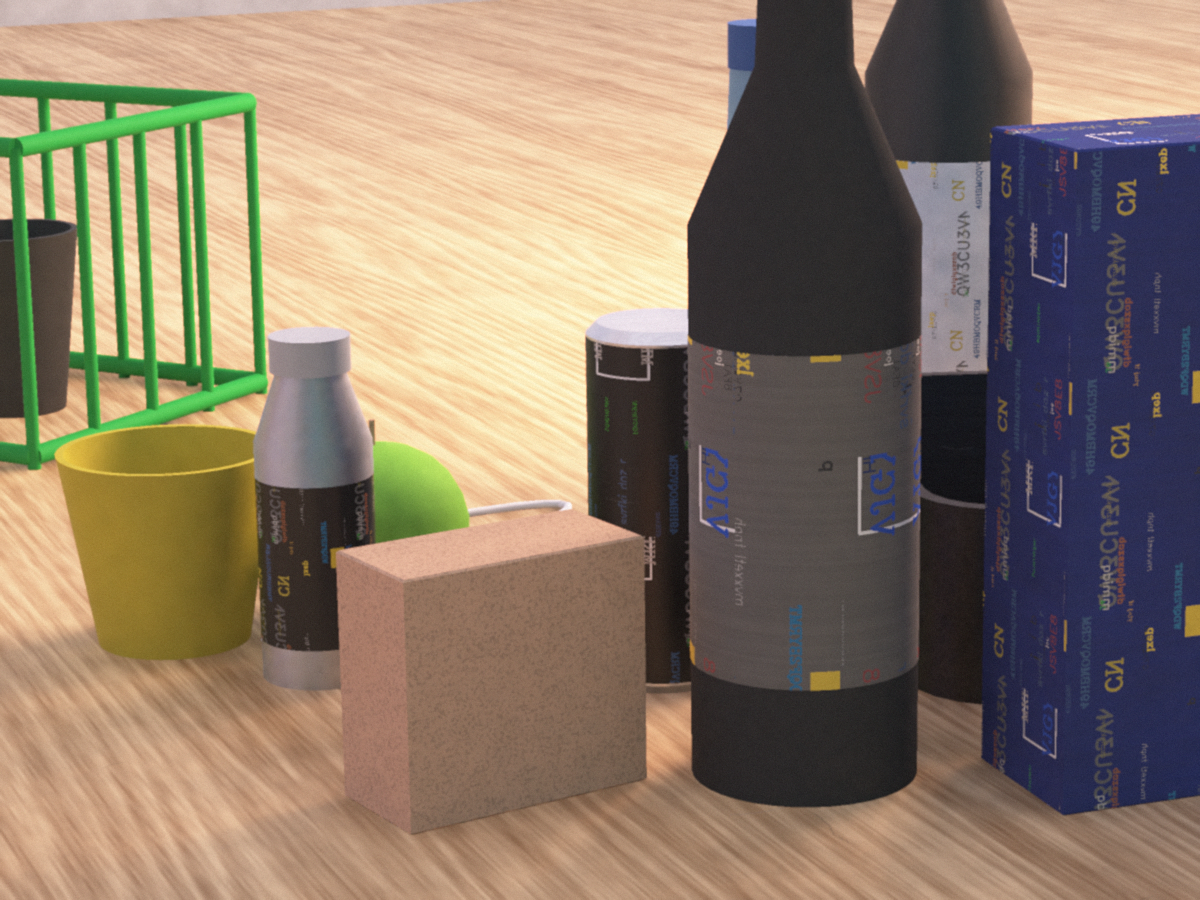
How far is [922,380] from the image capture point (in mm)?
1295

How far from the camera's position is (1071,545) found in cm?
96.4

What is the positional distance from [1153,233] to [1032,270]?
41 mm

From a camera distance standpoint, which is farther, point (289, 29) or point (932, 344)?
point (289, 29)

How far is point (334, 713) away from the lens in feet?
3.602

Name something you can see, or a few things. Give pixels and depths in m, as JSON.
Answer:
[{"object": "bottle", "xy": [308, 502], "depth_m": 1.107}]

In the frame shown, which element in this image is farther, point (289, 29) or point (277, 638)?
point (289, 29)

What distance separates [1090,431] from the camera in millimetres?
957

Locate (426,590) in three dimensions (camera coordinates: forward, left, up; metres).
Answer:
(0.962, 0.055, -0.044)

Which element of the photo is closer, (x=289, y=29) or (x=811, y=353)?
(x=811, y=353)

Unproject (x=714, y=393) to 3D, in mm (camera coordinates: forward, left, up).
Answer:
(980, -37, 18)

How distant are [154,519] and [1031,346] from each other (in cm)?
35.0

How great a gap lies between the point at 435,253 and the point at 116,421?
0.544 metres

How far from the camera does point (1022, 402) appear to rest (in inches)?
38.77

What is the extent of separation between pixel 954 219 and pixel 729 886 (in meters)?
0.509

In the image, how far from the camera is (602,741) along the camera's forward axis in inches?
39.82

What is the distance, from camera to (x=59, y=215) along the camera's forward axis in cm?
220.3

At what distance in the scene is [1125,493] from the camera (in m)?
0.967
